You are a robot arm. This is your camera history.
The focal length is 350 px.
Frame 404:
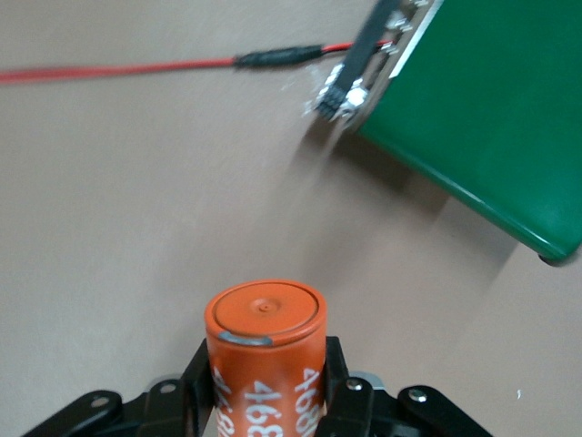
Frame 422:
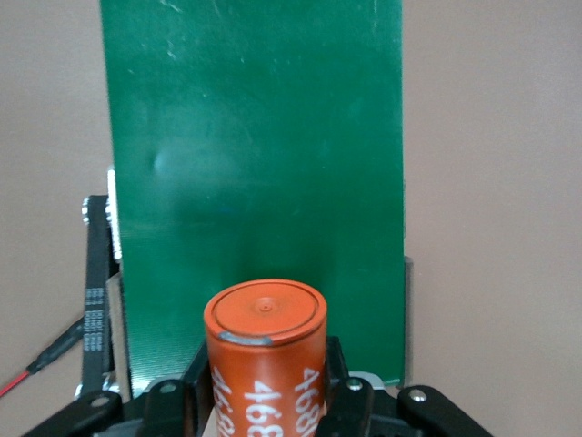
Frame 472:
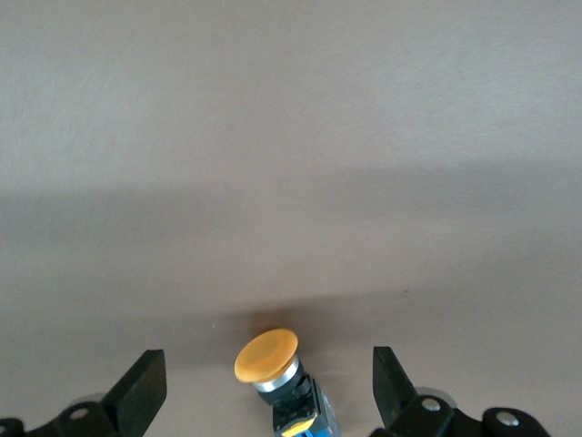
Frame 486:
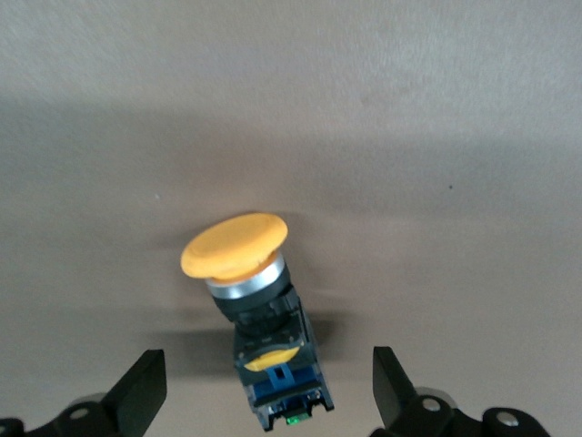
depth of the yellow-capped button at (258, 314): 12.5 cm
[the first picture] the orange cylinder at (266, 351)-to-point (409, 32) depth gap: 7.4 cm
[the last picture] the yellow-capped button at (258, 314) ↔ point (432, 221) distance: 8.4 cm
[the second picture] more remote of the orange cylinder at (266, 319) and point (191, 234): point (191, 234)
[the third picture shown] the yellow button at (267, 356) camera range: 19.4 cm
